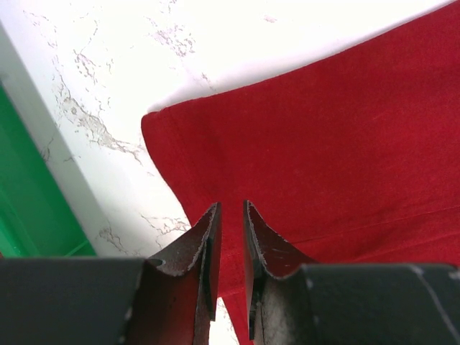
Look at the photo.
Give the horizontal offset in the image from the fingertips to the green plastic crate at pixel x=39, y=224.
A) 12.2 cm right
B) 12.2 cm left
B)
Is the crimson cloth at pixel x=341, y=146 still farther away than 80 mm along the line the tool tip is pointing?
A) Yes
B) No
B)
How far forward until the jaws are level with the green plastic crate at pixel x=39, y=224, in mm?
7 mm
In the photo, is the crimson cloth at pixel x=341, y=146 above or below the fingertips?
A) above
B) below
A)
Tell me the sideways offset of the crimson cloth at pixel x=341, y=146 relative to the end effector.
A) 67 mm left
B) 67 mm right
B)
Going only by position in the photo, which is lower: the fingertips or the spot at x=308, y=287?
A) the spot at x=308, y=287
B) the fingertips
A)
